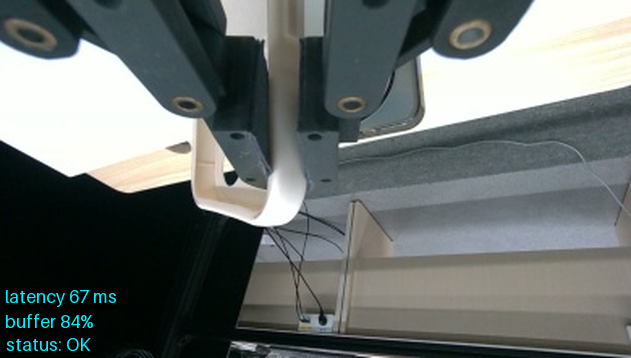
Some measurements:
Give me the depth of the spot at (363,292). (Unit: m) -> 1.55 meters.
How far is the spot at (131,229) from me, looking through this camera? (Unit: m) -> 1.28 meters.
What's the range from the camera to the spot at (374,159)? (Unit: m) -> 1.55 meters.
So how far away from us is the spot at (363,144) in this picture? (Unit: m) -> 1.49 meters.
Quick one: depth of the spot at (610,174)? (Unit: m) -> 1.40 meters.
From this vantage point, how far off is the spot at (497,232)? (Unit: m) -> 1.92 meters.
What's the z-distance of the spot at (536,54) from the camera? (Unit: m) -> 0.31 meters.
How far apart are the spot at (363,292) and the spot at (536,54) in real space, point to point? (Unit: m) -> 1.38 meters.
